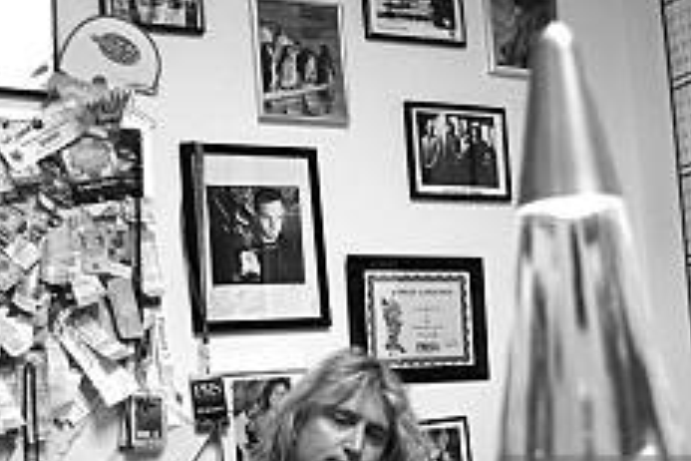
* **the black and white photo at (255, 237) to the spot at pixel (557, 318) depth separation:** 186 cm
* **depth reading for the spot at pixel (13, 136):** 233 cm
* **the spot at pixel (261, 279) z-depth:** 257 cm
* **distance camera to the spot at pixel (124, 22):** 247 cm
